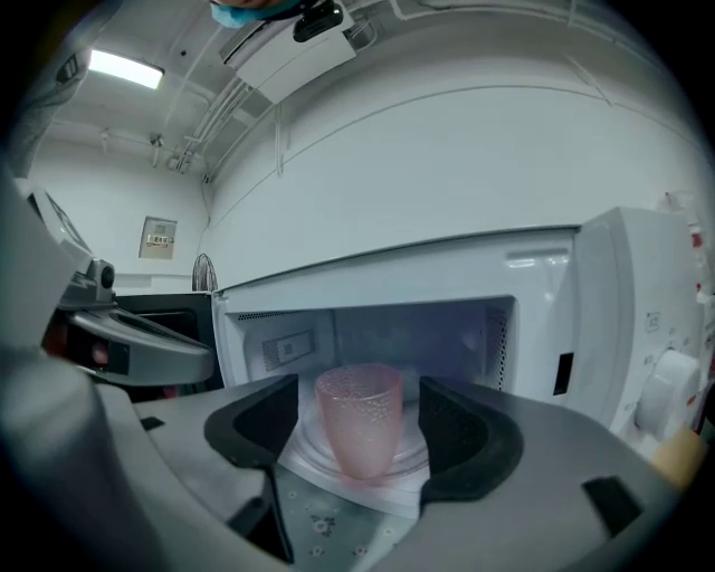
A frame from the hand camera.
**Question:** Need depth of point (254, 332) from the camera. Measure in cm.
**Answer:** I'd estimate 22.5 cm.

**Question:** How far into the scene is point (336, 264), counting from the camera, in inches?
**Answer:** Depth: 3.9 in.

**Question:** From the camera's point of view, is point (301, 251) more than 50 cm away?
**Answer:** Yes

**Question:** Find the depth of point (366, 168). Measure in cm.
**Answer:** I'd say 76.7 cm.

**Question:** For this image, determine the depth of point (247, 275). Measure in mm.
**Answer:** It's about 1262 mm away.

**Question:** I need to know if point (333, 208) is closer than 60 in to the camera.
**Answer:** Yes

